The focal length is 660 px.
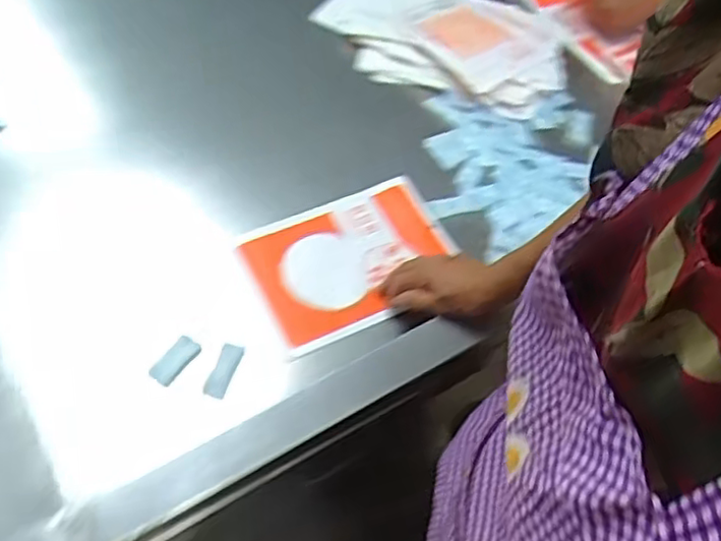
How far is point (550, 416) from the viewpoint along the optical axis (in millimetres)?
324

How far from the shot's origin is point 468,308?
2.149 ft

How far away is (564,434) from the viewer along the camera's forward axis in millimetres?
306

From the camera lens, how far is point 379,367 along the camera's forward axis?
0.64 metres

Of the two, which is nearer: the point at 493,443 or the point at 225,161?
the point at 493,443

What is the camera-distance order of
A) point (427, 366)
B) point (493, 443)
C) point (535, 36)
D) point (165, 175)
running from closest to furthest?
point (493, 443) < point (427, 366) < point (535, 36) < point (165, 175)

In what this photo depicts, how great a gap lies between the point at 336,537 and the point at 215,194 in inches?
38.63

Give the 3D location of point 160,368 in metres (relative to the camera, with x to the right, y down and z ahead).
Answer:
(-0.201, 0.098, 0.660)

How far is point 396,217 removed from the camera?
83.2cm

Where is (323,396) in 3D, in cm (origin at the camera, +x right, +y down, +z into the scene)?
(-3.4, 11.5, 60.7)

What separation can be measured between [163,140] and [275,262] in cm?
94.2

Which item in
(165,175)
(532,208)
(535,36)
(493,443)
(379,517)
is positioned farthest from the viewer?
(165,175)

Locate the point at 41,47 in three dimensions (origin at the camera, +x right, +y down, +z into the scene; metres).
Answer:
(-0.557, -0.390, 1.134)

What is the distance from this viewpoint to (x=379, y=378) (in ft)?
2.08

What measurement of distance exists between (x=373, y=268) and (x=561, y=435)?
0.48m

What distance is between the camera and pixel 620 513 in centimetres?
25.2

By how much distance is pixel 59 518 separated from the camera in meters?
0.53

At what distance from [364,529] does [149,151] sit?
3.212ft

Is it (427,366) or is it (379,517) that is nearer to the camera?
(427,366)

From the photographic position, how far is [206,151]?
1.68 meters

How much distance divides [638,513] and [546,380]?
0.337ft

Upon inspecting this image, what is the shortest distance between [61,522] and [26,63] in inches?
36.36

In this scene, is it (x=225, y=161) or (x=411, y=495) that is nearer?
(x=411, y=495)
